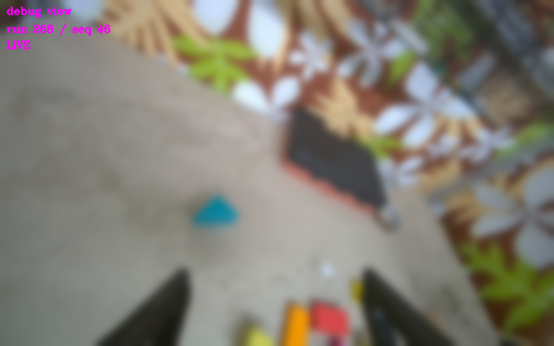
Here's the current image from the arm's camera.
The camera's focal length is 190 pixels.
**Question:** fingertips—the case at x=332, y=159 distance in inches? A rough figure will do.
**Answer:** approx. 15 in

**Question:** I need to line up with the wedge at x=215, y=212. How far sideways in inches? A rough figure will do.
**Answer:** left 3 in

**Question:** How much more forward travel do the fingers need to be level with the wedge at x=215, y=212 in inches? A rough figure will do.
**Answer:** approx. 6 in

